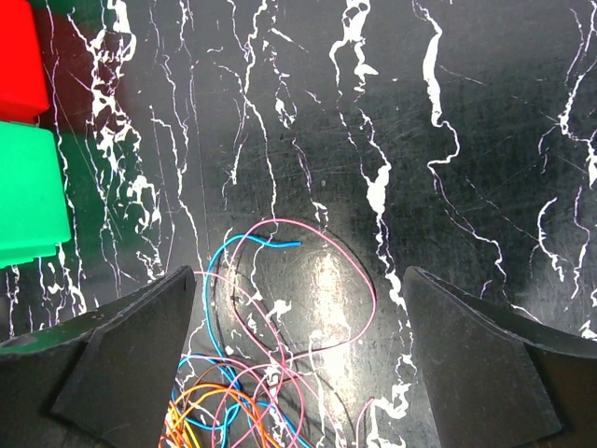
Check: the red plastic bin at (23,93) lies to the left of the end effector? Yes
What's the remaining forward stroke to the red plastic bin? 20.7 cm ahead.
